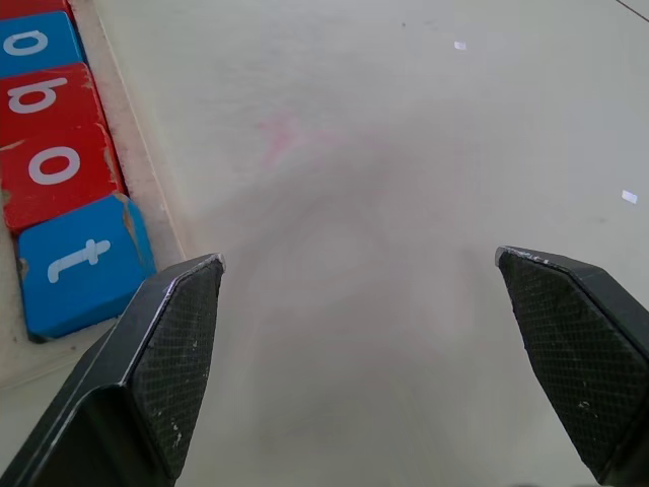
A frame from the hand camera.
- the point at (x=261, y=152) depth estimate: 5.3 inches
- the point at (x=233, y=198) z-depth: 5.0 inches
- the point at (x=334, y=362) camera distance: 4.1 inches
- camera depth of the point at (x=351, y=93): 5.8 inches
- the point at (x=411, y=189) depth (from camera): 5.1 inches
